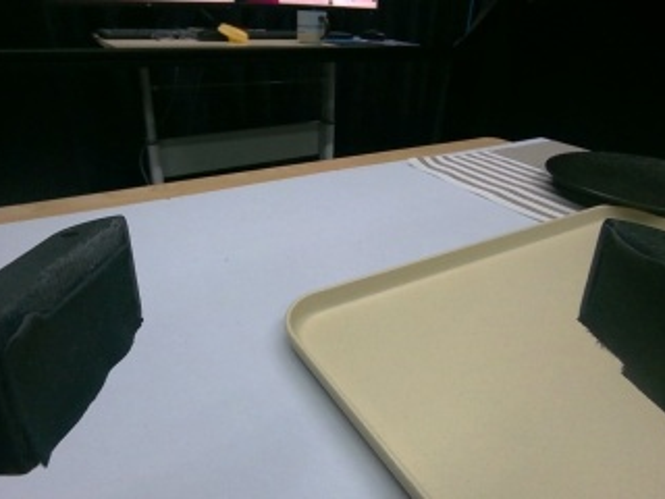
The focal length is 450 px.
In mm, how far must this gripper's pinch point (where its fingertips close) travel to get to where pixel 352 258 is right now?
249

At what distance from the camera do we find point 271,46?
1.274m

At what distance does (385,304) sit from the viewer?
30.0 cm

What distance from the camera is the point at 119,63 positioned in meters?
1.098

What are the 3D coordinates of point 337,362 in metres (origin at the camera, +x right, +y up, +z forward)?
(0.003, -0.063, 0.249)

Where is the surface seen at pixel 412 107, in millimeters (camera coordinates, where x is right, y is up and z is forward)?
(367, 651, 2066)

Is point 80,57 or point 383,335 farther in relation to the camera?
point 80,57

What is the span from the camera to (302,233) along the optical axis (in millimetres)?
398

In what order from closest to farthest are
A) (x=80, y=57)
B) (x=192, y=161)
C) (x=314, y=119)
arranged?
1. (x=80, y=57)
2. (x=192, y=161)
3. (x=314, y=119)

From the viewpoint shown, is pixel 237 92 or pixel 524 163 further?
pixel 237 92

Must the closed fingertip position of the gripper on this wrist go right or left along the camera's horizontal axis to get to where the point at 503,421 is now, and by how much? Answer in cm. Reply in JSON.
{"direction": "right", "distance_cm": 7.4}

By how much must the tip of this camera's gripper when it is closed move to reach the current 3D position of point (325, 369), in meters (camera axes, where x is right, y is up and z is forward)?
(-0.013, -0.059, 0.117)

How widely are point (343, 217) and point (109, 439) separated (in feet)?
0.927

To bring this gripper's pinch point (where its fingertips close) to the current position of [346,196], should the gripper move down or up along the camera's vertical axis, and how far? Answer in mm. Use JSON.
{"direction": "up", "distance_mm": 58}

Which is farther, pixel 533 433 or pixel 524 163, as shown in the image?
pixel 524 163

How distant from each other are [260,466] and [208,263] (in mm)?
185

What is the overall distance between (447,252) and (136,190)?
0.361 m

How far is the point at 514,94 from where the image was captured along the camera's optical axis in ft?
3.723

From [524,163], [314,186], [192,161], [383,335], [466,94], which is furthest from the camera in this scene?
[192,161]

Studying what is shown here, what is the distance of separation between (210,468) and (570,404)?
176mm

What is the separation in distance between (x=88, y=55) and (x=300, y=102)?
96.3 centimetres

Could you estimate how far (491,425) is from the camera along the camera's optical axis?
21.4cm

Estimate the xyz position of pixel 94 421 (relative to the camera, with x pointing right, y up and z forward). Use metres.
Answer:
(-0.111, -0.080, 0.209)

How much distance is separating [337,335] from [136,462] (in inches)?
4.89

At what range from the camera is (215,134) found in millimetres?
1762

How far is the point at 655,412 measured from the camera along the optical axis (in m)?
0.225

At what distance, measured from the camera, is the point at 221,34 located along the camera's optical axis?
1.390 meters
